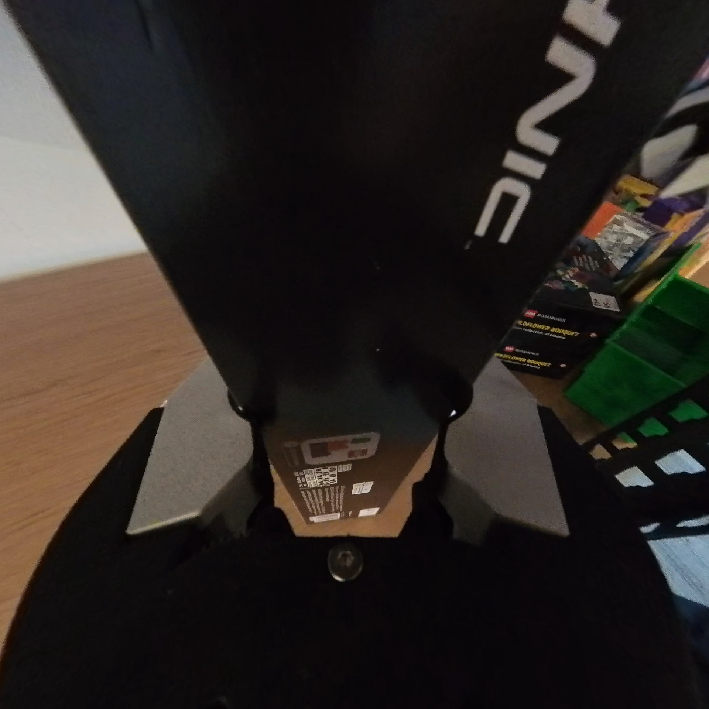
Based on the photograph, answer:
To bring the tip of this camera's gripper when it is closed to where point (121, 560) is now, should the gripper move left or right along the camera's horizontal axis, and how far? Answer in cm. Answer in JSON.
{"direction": "left", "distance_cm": 4.2}

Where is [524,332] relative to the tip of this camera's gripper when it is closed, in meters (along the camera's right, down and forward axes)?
(0.188, -0.010, 0.176)

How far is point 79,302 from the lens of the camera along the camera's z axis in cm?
43.5

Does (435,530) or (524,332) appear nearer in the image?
(435,530)

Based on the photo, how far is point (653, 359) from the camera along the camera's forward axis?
1.320 ft

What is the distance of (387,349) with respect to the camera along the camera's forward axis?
69mm

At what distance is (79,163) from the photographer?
1.334 ft

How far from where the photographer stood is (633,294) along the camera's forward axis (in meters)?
0.462

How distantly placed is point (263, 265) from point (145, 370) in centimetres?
40.4

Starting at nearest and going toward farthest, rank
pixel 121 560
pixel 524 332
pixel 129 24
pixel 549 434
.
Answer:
1. pixel 129 24
2. pixel 121 560
3. pixel 549 434
4. pixel 524 332

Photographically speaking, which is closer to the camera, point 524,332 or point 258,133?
point 258,133

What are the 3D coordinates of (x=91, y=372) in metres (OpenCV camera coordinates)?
(-0.323, 0.022, 0.365)

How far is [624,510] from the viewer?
0.061 m

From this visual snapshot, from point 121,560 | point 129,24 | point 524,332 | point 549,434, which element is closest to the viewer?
point 129,24

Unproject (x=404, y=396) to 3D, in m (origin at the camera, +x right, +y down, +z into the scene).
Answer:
(0.014, 0.012, 0.086)

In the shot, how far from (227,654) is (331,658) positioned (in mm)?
14

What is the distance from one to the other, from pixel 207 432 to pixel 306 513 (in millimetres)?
128

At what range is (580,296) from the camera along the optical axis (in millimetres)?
301

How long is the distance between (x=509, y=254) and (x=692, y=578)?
132.4 centimetres

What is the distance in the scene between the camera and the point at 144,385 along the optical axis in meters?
0.357

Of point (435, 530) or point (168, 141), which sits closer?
point (168, 141)

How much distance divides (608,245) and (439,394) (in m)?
0.409

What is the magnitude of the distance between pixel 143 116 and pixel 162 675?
70mm

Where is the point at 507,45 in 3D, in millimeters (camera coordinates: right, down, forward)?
(16, -33, 32)

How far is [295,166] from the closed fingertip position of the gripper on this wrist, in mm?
114

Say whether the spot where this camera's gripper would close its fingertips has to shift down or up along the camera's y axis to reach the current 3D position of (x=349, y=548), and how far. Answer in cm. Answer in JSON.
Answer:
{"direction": "down", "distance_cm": 4.8}

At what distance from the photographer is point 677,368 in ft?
1.289
